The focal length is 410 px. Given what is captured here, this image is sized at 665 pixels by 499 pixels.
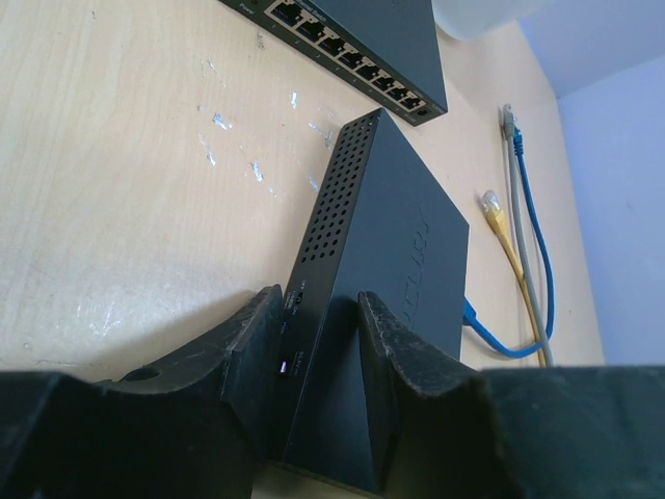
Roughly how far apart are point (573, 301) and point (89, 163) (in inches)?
24.47

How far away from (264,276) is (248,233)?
0.056 feet

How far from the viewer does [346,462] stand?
13.2cm

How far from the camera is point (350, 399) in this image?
139 millimetres

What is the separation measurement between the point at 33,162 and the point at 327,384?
0.339 feet

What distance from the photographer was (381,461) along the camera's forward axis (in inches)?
3.22

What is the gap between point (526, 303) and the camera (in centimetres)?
39.9

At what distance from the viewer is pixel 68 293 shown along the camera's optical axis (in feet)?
0.337

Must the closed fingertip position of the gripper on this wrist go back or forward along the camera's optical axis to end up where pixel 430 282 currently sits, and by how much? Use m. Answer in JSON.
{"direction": "forward", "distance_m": 0.050}

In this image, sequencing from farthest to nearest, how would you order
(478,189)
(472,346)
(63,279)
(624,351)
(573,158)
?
1. (573,158)
2. (624,351)
3. (478,189)
4. (472,346)
5. (63,279)

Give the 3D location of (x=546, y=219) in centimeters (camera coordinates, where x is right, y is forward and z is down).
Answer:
(28.1, 53.8, -4.7)

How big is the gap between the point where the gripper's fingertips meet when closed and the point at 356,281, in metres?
0.016

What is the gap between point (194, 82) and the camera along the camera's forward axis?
0.145 m

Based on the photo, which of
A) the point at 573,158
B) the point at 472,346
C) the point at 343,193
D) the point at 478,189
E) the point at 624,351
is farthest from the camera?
the point at 573,158

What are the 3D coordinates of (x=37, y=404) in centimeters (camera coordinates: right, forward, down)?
(-2.5, 3.4, 1.3)

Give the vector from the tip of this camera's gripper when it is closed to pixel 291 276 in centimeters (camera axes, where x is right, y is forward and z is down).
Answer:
(-1.2, 1.3, -0.8)

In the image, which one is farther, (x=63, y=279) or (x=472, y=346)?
(x=472, y=346)

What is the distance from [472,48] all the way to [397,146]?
0.304 metres

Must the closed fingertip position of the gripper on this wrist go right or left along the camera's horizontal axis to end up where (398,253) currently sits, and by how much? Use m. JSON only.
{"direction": "right", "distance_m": 0.034}

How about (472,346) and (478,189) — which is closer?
(472,346)

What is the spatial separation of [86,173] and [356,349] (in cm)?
10.2

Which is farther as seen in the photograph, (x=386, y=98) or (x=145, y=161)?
(x=386, y=98)

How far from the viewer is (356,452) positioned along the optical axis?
0.448 ft

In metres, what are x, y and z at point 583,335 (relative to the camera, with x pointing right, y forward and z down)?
(0.361, 0.586, 0.116)

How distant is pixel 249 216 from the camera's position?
0.153 m

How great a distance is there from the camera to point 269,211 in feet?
0.530
